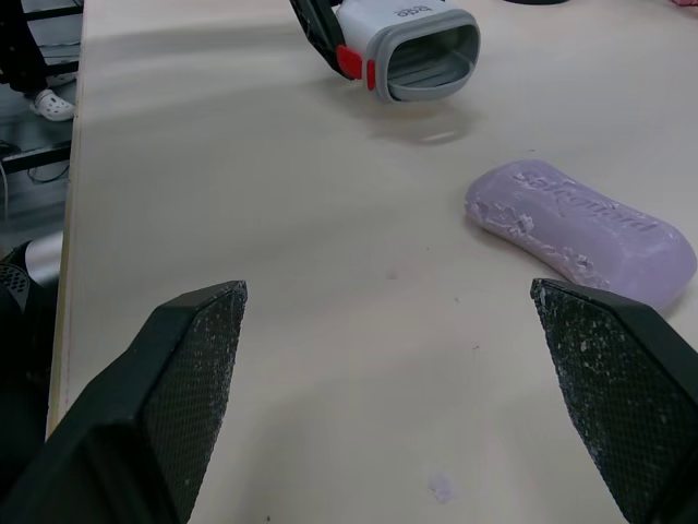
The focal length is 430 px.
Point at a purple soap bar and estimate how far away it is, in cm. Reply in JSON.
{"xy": [604, 245], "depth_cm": 15.4}
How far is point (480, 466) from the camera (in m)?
0.118
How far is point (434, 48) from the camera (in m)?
0.247
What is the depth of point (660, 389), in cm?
6.2
